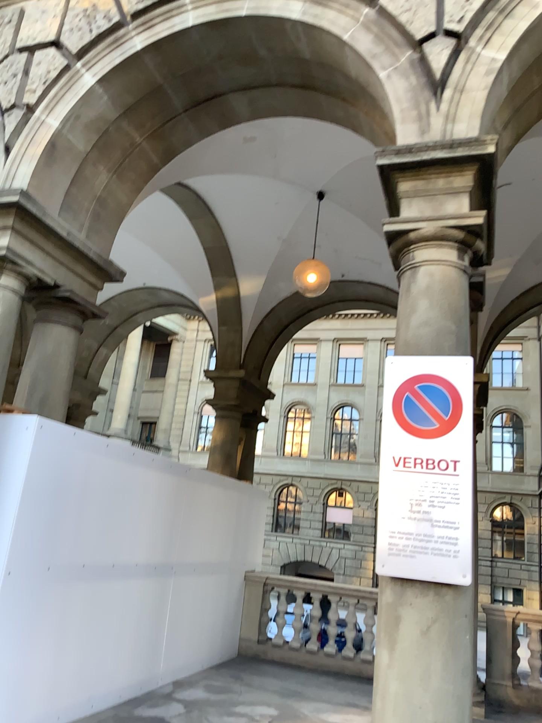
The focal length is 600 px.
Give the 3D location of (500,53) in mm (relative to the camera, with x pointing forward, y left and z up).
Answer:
(3307, -1270, 1658)

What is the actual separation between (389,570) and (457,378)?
919mm

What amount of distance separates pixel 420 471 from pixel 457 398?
1.23 ft

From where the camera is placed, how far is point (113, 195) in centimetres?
500

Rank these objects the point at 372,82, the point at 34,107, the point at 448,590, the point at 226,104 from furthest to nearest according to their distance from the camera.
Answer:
the point at 226,104 > the point at 34,107 > the point at 372,82 > the point at 448,590

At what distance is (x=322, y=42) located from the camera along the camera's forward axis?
3.97 m

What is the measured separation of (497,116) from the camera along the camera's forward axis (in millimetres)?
3793

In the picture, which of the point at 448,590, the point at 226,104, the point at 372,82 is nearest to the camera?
the point at 448,590

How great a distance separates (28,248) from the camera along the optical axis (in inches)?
167

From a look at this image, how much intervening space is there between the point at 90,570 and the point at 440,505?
10.3 feet

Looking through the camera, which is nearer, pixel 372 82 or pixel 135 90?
pixel 372 82

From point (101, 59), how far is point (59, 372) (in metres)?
2.33

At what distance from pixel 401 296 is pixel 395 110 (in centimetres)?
109

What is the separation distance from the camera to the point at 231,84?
4.71m

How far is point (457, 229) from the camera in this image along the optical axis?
3080mm

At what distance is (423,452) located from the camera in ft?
8.99

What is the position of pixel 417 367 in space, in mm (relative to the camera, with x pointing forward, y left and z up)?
(2857, -706, -64)

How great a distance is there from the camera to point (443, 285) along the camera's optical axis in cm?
308

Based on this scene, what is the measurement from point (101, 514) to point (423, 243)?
333cm

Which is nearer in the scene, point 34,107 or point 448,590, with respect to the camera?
point 448,590

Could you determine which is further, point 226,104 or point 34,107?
point 226,104

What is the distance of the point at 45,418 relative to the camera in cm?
457

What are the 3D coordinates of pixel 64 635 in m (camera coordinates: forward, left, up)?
(4.40, 1.51, -2.07)
